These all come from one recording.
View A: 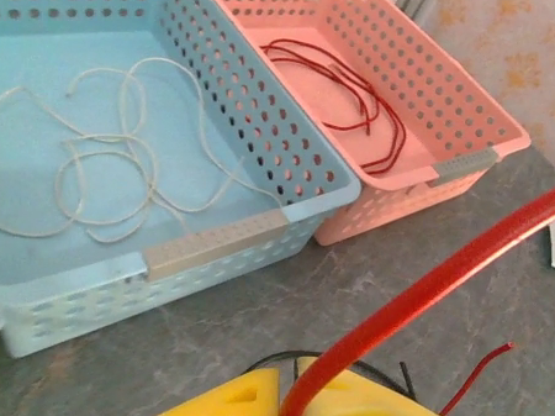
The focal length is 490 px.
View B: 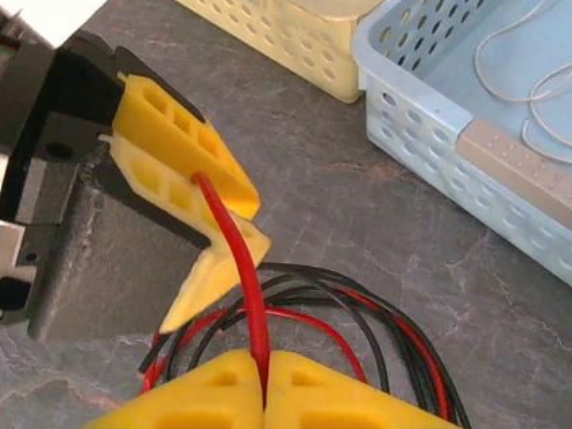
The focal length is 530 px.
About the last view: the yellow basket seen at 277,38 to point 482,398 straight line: 21 cm
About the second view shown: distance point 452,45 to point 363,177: 10 cm
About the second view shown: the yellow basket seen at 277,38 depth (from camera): 29 cm
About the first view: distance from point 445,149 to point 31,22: 39 cm
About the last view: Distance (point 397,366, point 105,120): 17 cm
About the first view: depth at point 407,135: 50 cm
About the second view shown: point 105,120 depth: 15 cm
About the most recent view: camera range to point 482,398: 24 cm
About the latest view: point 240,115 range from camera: 31 cm
